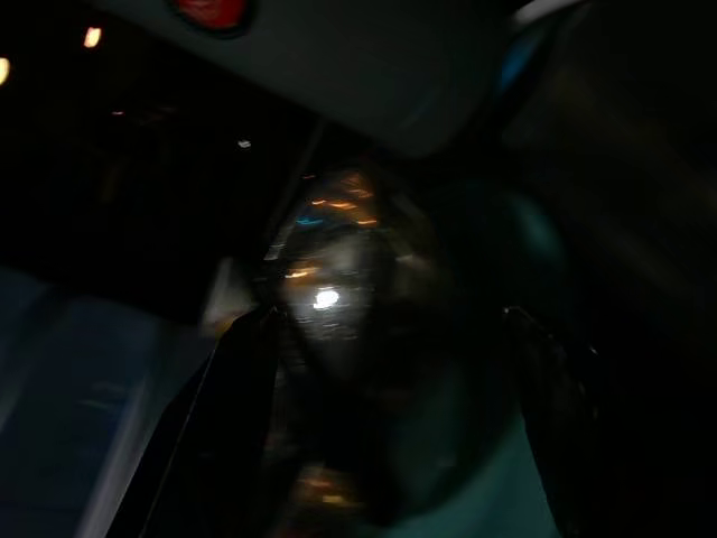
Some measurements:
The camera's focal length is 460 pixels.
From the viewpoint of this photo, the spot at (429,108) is 0.268 meters away.
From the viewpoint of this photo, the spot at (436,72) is 0.261 meters away.
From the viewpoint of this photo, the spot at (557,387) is 0.078 meters away.
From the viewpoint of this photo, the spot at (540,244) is 0.175 meters away.
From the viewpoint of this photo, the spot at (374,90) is 0.256 meters away.
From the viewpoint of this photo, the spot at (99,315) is 0.425 meters away.
